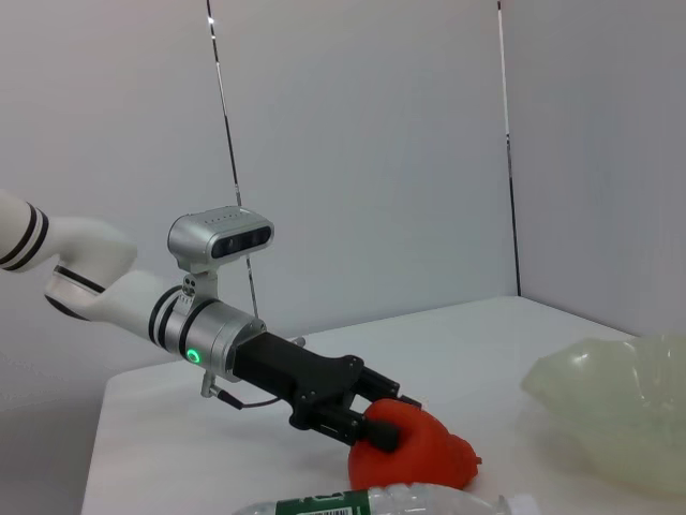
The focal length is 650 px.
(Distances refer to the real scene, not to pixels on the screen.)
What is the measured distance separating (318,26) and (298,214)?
248 millimetres

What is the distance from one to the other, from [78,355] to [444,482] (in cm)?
56.5

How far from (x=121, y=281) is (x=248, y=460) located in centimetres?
18.8

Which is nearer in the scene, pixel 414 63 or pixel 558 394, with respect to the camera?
pixel 558 394

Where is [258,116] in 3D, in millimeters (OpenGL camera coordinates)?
(-120, 188, -856)

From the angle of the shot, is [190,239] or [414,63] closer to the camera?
[190,239]

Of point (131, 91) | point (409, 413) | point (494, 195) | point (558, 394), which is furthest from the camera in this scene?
point (494, 195)

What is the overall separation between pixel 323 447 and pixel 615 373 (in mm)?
258

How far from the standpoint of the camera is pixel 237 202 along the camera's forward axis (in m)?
0.87

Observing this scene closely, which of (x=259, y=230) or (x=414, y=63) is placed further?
(x=414, y=63)

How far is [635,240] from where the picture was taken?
2.394 feet

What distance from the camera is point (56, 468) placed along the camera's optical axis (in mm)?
849

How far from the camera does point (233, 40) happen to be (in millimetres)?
830

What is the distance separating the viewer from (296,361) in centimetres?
50.2

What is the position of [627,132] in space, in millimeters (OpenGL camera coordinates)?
(301, 137, -711)

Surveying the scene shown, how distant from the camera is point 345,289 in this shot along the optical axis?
93.6 cm

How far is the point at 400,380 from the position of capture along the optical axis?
2.293 ft

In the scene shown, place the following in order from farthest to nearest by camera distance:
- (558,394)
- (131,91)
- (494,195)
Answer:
(494,195) → (131,91) → (558,394)

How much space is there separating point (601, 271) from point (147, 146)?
58.4cm

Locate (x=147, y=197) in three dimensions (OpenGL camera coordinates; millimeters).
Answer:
(-260, 78, -834)

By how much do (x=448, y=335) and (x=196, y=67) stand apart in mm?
467

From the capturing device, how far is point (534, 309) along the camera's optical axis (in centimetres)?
91.3

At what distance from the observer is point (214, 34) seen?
2.715 feet
